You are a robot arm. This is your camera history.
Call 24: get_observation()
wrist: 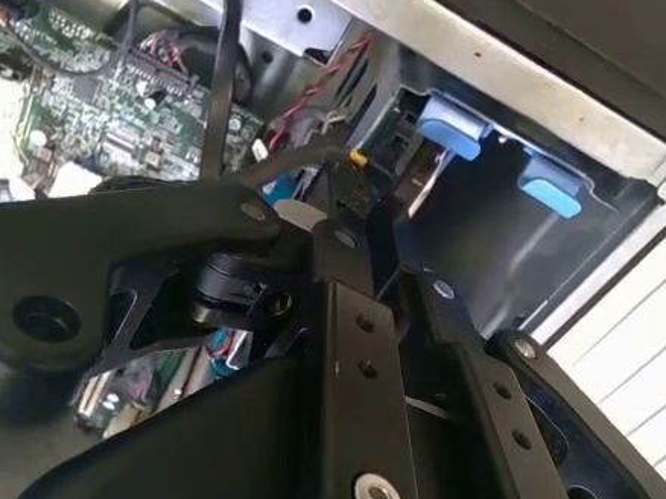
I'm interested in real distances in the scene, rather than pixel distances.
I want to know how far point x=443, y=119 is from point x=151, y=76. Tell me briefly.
Straight-line distance, point x=443, y=119 to point x=151, y=76: 18 cm.
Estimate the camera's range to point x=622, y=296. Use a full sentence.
Point x=622, y=296 appears at a camera distance of 36 cm.
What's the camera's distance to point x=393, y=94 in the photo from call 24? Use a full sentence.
Looking through the camera, point x=393, y=94 in the photo from call 24 is about 15 cm away.
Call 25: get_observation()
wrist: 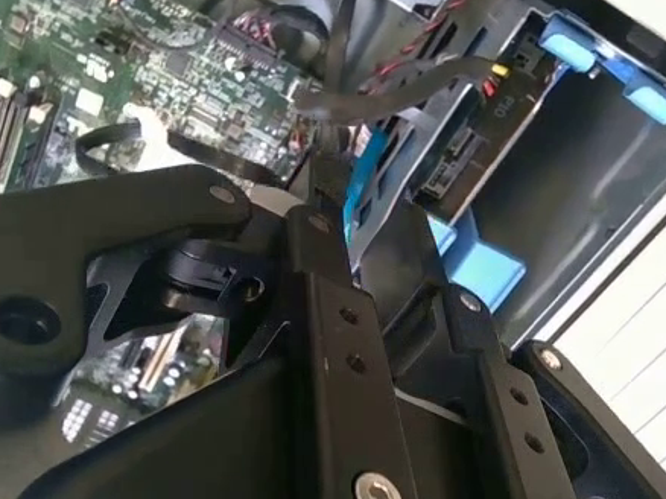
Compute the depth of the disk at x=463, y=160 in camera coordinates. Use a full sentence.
The camera sees the disk at x=463, y=160 at a depth of 20 cm.
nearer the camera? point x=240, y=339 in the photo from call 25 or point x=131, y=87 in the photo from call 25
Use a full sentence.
From the camera's viewpoint, the closer of point x=240, y=339 in the photo from call 25 and point x=131, y=87 in the photo from call 25 is point x=240, y=339 in the photo from call 25.
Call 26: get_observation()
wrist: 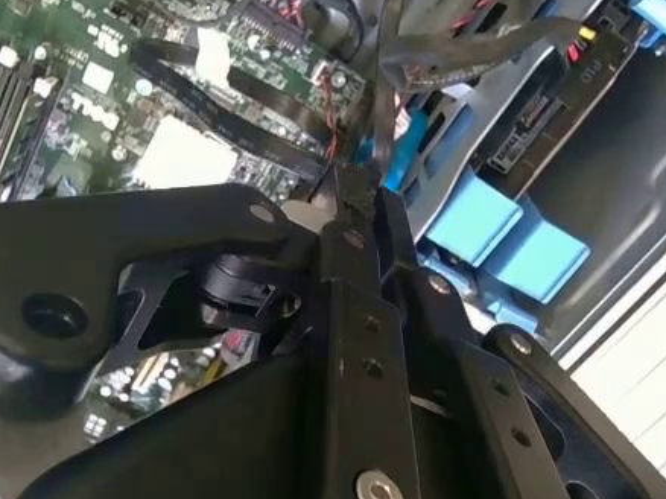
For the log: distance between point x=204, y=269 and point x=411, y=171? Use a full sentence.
The distance of point x=204, y=269 from point x=411, y=171 is about 16 cm.
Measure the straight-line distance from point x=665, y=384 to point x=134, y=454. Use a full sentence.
Measured point to point, point x=665, y=384 and point x=134, y=454 are 45 cm apart.
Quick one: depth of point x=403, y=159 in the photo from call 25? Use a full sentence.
Point x=403, y=159 in the photo from call 25 is at a depth of 23 cm.
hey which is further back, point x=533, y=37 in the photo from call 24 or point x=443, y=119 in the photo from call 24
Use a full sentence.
From the camera's viewpoint, the farther of point x=533, y=37 in the photo from call 24 and point x=443, y=119 in the photo from call 24 is point x=443, y=119 in the photo from call 24.
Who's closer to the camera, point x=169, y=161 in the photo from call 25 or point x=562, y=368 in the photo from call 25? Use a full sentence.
Looking at point x=169, y=161 in the photo from call 25 and point x=562, y=368 in the photo from call 25, the camera sits closer to point x=562, y=368 in the photo from call 25.
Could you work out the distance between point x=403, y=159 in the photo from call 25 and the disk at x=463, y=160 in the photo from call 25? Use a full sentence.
The disk at x=463, y=160 in the photo from call 25 lies at a distance from point x=403, y=159 in the photo from call 25 of about 3 cm.
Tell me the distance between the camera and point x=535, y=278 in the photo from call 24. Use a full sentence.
In camera coordinates, point x=535, y=278 in the photo from call 24 has a depth of 19 cm.
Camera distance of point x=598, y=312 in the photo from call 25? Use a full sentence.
From the lens, point x=598, y=312 in the photo from call 25 is about 41 cm away.
